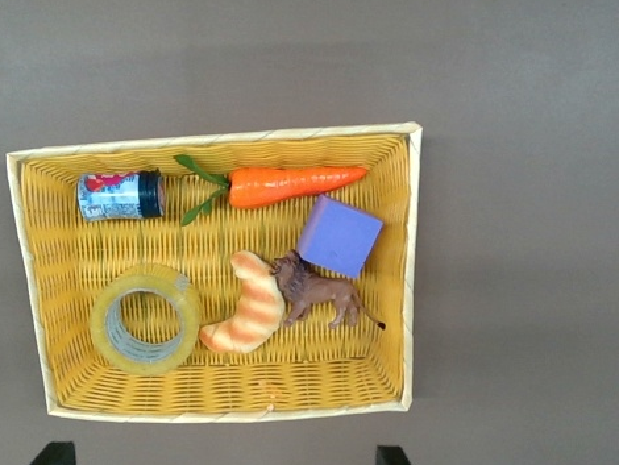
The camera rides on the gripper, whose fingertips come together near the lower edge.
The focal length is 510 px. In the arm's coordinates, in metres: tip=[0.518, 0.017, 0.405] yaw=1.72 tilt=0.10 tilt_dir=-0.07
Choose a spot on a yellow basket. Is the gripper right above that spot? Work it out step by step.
Yellow basket: at (315, 369)
Spot straight below the gripper: (257, 248)
Error right in the picture: about 0.063 m
Error up in the picture: about -0.138 m
Picture right, in the arm's axes = (cos(yaw), sin(yaw)) = (cos(1.72), sin(1.72)) = (-0.149, 0.989)
Picture up, in the arm's axes = (-sin(yaw), cos(yaw)) = (-0.989, -0.149)
Move = error right * picture right + error up * picture up = 0.063 * (-0.149, 0.989) + (-0.138) * (-0.989, -0.149) = (0.127, 0.083) m
Target = tip + move = (0.518, 0.017) + (0.127, 0.083) = (0.645, 0.100) m
Length of the move = sqrt(0.127^2 + 0.083^2) = 0.152 m
Lined up (within 0.02 m)? 0.152 >= 0.02, so no
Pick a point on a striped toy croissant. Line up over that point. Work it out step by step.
Striped toy croissant: at (258, 312)
Spot straight below the gripper: (257, 248)
Error right in the picture: about 0.001 m
Error up in the picture: about -0.064 m
Picture right, in the arm's axes = (cos(yaw), sin(yaw)) = (cos(1.72), sin(1.72)) = (-0.149, 0.989)
Picture up, in the arm's axes = (-sin(yaw), cos(yaw)) = (-0.989, -0.149)
Move = error right * picture right + error up * picture up = 0.001 * (-0.149, 0.989) + (-0.064) * (-0.989, -0.149) = (0.063, 0.011) m
Target = tip + move = (0.518, 0.017) + (0.063, 0.011) = (0.581, 0.028) m
Length of the move = sqrt(0.063^2 + 0.011^2) = 0.064 m
Lined up to begin with (within 0.02 m)? 0.064 >= 0.02, so no
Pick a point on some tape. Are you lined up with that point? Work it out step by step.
Tape: at (127, 352)
Spot straight below the gripper: (257, 248)
Error right in the picture: about -0.141 m
Error up in the picture: about -0.103 m
Picture right, in the arm's axes = (cos(yaw), sin(yaw)) = (cos(1.72), sin(1.72)) = (-0.149, 0.989)
Picture up, in the arm's axes = (-sin(yaw), cos(yaw)) = (-0.989, -0.149)
Move = error right * picture right + error up * picture up = -0.141 * (-0.149, 0.989) + (-0.103) * (-0.989, -0.149) = (0.123, -0.124) m
Target = tip + move = (0.518, 0.017) + (0.123, -0.124) = (0.641, -0.107) m
Length of the move = sqrt(0.123^2 + (-0.124)^2) = 0.175 m
Lined up (within 0.02 m)? 0.175 >= 0.02, so no
